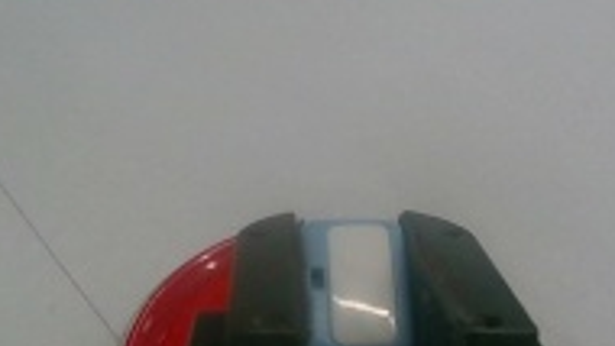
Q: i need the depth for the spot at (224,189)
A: 19.4 centimeters or so.
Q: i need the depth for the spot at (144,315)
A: 14.9 centimeters or so.
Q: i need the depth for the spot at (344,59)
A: 23.1 centimeters or so.
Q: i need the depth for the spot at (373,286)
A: 9.1 centimeters or so.
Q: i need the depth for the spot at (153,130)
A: 21.0 centimeters or so.
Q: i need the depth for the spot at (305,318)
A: 7.8 centimeters or so.
